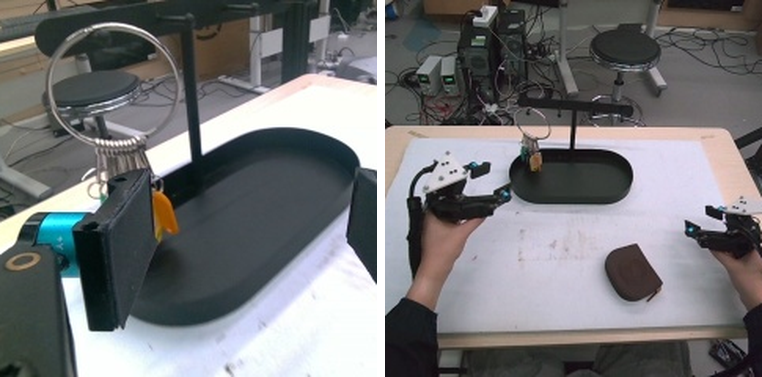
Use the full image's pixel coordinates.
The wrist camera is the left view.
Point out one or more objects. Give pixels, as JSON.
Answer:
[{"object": "ring", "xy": [112, 87]}]

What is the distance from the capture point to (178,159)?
48.5cm

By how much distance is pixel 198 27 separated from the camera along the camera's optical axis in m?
0.285

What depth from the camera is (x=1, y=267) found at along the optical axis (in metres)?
0.070

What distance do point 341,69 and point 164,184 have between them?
1.891 m

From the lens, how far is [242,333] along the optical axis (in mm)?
240

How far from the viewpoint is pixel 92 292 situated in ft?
0.255

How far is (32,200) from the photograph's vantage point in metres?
1.536

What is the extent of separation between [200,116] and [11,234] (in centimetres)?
176.9

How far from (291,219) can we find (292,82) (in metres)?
0.457

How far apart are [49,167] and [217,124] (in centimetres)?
143.5

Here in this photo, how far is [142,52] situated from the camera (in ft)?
8.842

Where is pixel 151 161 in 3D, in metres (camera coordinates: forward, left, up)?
(0.490, 0.051, 0.039)

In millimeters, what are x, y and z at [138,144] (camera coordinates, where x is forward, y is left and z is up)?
(261, 36, 32)

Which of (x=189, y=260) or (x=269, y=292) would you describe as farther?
(x=189, y=260)

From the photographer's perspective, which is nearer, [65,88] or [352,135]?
[352,135]

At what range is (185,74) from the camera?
12.30 inches

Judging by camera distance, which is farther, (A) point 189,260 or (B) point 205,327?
(A) point 189,260
